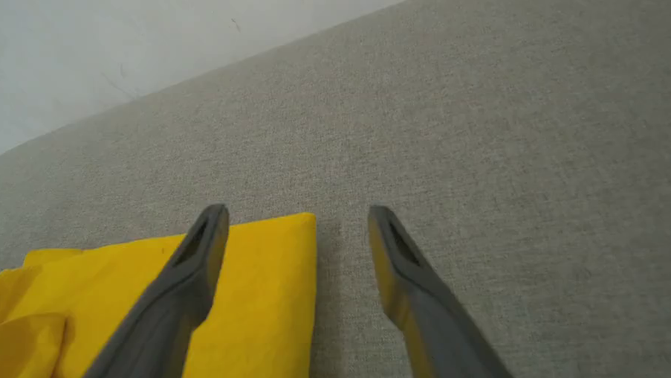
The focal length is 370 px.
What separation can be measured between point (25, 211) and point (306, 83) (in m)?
0.317

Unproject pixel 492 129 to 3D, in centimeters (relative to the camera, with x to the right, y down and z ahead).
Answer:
(9.0, -3.4, 21.8)

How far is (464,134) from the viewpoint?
222 millimetres

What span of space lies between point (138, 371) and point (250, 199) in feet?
0.625

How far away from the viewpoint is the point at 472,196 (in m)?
0.197

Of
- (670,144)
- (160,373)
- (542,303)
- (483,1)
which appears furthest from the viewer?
(483,1)

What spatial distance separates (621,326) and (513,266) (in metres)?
0.042

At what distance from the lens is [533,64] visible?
0.791 feet

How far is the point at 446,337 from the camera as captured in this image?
0.069 meters

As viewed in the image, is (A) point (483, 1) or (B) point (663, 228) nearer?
(B) point (663, 228)

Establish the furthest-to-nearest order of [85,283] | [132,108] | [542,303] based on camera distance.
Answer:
[132,108] > [85,283] > [542,303]

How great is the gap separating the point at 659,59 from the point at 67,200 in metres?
0.464

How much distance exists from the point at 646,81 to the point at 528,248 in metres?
0.123

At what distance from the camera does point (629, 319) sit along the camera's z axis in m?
0.150

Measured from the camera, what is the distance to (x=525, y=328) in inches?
6.26

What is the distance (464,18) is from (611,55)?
0.117 metres

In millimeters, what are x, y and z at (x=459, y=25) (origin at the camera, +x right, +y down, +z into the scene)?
(101, -133, 301)

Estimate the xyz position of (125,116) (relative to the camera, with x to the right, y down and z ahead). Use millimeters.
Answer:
(-254, -87, 416)

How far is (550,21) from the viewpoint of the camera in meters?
0.265

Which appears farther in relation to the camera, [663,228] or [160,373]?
[663,228]

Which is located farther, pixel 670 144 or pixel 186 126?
pixel 186 126

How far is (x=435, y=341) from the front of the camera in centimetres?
6.9

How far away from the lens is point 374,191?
21.8cm
